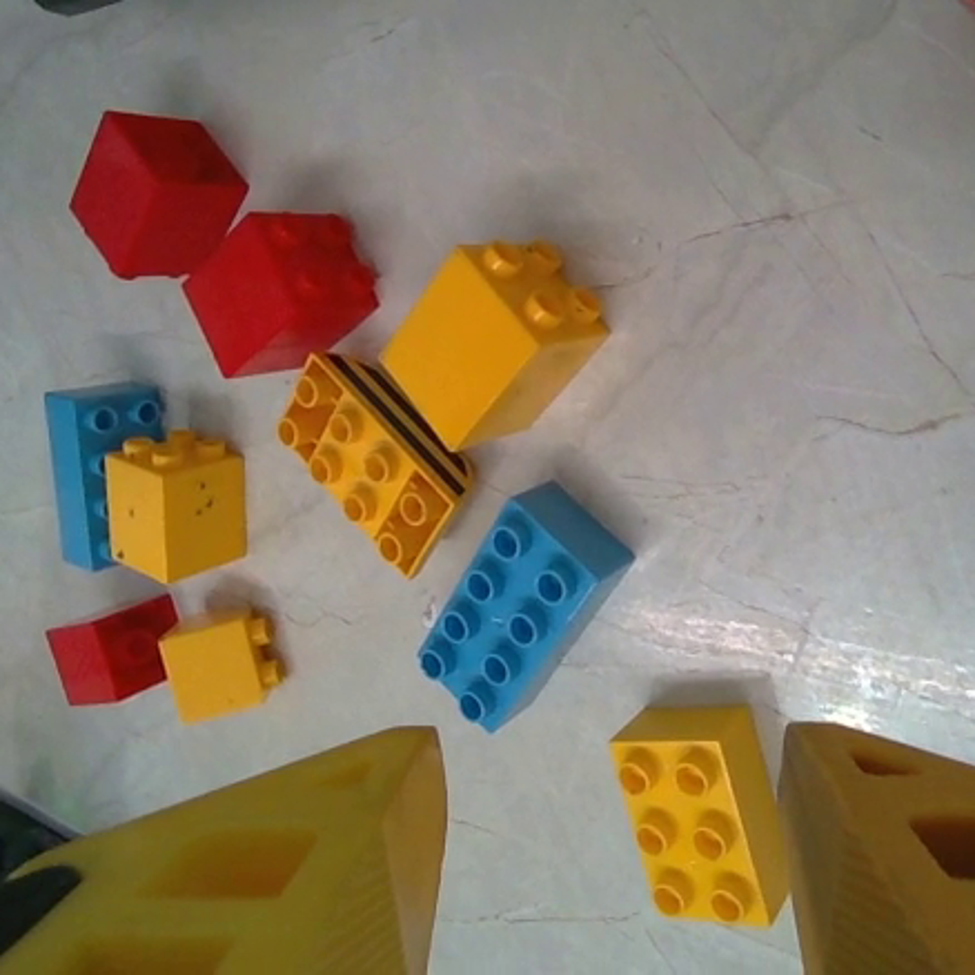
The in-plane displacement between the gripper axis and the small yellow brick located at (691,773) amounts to 2.1 cm right and 8.9 cm down.
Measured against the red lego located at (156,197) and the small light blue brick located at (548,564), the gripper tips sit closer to the small light blue brick.
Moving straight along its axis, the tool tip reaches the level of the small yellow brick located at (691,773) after 8.4 cm.
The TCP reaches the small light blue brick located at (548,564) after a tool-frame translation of 1.4 cm left, 5.1 cm down and 11.4 cm forward.
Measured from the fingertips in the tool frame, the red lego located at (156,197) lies 13.0 cm left, 2.5 cm up and 19.1 cm forward.
